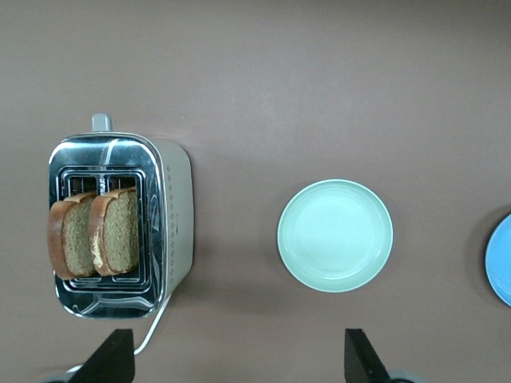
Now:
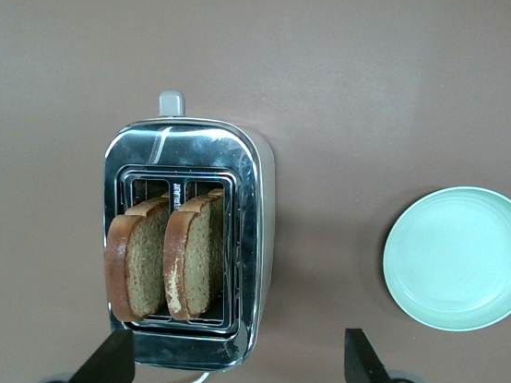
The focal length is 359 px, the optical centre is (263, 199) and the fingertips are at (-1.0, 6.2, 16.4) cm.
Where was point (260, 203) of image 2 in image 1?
[162, 190]
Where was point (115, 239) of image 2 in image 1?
[54, 216]
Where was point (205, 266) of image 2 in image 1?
[125, 238]
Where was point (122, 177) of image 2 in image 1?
[62, 175]
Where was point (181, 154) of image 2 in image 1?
[104, 157]
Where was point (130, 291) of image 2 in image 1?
[66, 254]
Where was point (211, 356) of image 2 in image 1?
[132, 306]
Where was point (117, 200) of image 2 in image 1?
[59, 192]
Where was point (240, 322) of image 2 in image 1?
[152, 278]
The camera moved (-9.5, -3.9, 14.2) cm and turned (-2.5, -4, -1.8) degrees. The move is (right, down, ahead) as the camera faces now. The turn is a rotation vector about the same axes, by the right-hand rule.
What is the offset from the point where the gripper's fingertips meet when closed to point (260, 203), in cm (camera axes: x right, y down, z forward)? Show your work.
Match in image 1: (162, 190)
Lens distortion: small
With the camera's turn undone = (162, 190) rotated by (2.5, 4, 1.8) degrees = (189, 172)
Shift in x = 189 - 260 = -71 px
Pixels from centre = 189 - 263 = -74 px
Depth = (focal length · move right - pixels from centre · move ahead) / shift = (359 · (-9.5) - (-74) · 14.2) / (-71) = (-3410.5 - (-1050.8)) / (-71) = -2359.7 / (-71) = 33.2 cm
Right of the camera = (x - centre x) · depth / focal length = (260 - 263) · 33.2 / 359 = -0.3 cm
Down from the camera = (y - centre y) · depth / focal length = (203 - 199) · 33.2 / 359 = 0.4 cm
From the fingertips = (right, down, depth) - fingertips = (-0.3, 0.4, 33.2) - (-1.0, 6.2, 16.4) = (0.7, -5.8, 16.8) cm
Between the fingers? no
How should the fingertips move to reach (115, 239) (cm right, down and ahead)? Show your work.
Match in image 1: (54, 216)
Lens distortion: small
With the camera's turn undone = (54, 216) rotated by (2.5, 4, 1.8) degrees = (86, 194)
Shift in y = 194 - 239 = -45 px
Pixels from centre = 194 - 199 = -5 px
Depth = (focal length · move down - pixels from centre · move ahead) / shift = (359 · (-3.9) - (-5) · 14.2) / (-45) = (-1400.1 - (-71)) / (-45) = -1329.1 / (-45) = 29.5 cm
Right of the camera = (x - centre x) · depth / focal length = (115 - 263) · 29.5 / 359 = -12.2 cm
Down from the camera = (y - centre y) · depth / focal length = (239 - 199) · 29.5 / 359 = 3.3 cm
From the fingertips = (right, down, depth) - fingertips = (-12.2, 3.3, 29.5) - (-1.0, 6.2, 16.4) = (-11.2, -2.9, 13.1) cm
Between the fingers? no
